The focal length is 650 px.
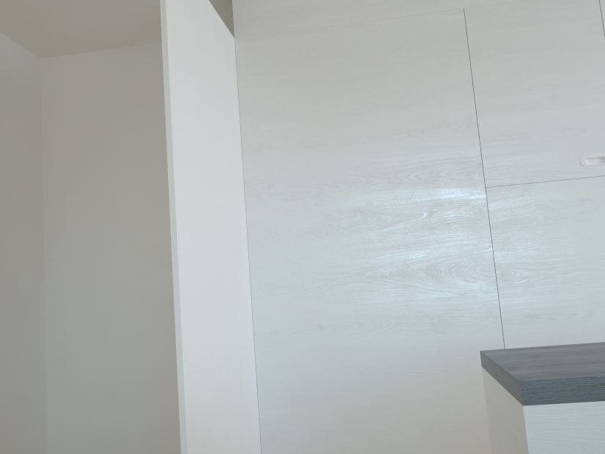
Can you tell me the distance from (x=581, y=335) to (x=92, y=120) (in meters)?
2.90

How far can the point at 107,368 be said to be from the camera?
146 inches

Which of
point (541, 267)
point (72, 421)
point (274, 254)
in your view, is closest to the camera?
point (541, 267)

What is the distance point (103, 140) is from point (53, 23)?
0.70 m

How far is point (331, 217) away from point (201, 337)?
0.98 meters

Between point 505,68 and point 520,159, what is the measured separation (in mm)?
430

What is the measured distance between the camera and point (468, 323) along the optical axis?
112 inches

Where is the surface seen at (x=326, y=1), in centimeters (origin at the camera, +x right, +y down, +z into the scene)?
(11, -109, 310)

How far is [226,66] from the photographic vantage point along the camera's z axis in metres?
2.94

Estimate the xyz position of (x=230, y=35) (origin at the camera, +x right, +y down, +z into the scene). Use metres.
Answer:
(-0.34, -0.91, 3.07)

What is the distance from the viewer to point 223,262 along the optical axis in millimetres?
2601

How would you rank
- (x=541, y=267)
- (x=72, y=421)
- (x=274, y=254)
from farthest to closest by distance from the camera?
(x=72, y=421), (x=274, y=254), (x=541, y=267)

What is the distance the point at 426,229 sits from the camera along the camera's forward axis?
2917 mm

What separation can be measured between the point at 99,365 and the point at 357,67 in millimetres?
2185

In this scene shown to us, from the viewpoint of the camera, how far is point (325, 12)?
3.09 m

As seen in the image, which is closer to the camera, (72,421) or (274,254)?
(274,254)

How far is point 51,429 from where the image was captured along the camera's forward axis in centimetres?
373

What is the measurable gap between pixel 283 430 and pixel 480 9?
6.93 ft

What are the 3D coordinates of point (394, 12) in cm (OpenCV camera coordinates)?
(44, -102, 304)

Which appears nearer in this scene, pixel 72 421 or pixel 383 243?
pixel 383 243

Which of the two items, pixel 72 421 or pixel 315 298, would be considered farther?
pixel 72 421

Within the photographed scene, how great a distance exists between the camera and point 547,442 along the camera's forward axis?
107 cm

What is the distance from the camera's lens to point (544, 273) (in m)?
2.82
